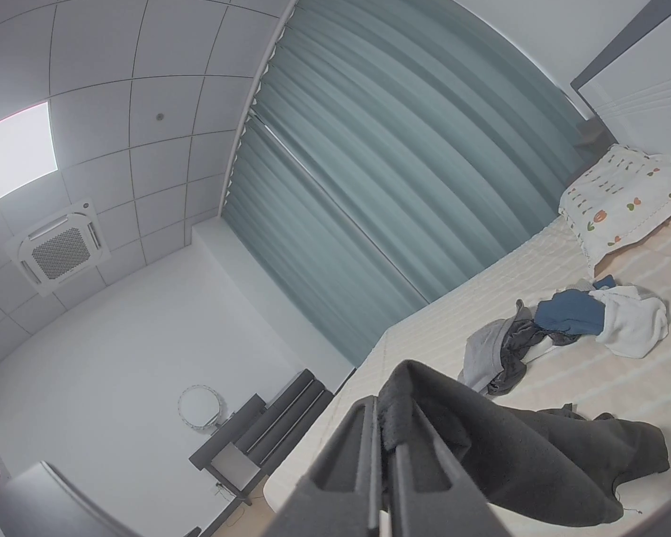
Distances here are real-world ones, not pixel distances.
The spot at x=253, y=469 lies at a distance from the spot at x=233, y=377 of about 1.09 m.
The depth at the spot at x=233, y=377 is 2.79 m.
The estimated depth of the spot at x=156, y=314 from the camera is 2.76 m.
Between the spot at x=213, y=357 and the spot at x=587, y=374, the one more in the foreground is the spot at x=587, y=374.
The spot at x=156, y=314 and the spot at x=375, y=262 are 2.76 m apart.
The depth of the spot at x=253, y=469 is 2.16 m.
